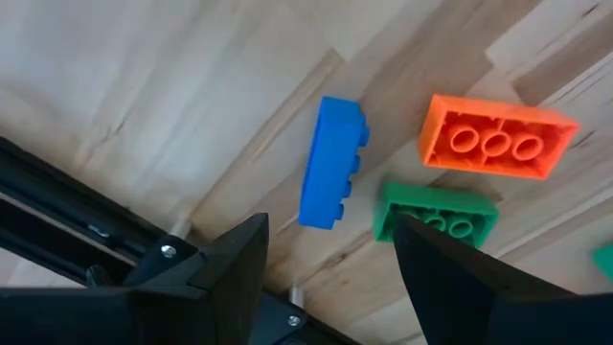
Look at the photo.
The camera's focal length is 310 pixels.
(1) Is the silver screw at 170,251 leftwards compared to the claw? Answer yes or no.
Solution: yes
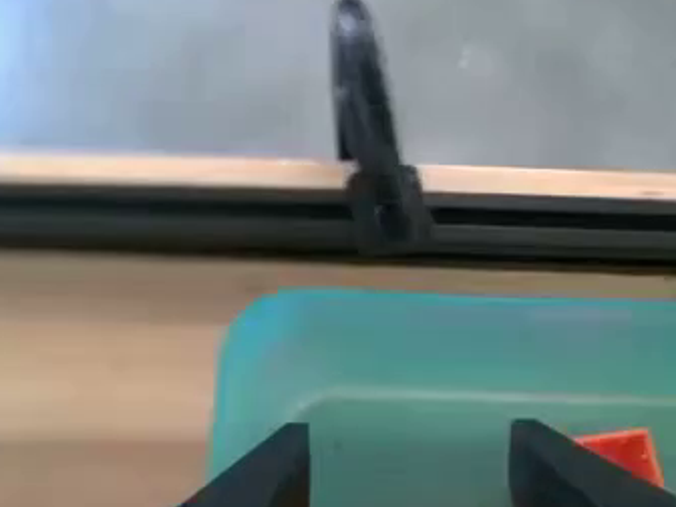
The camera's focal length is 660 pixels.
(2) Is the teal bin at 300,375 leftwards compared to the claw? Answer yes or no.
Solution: yes
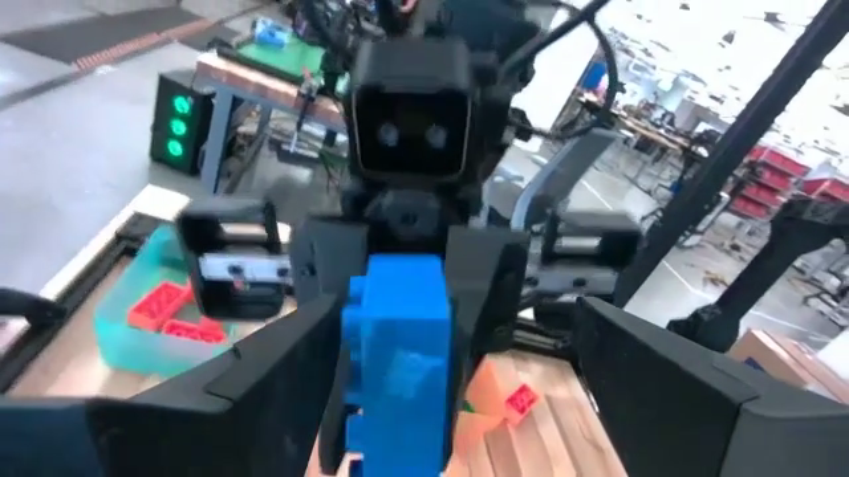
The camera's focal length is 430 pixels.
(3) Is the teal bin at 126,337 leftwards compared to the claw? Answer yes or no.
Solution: yes
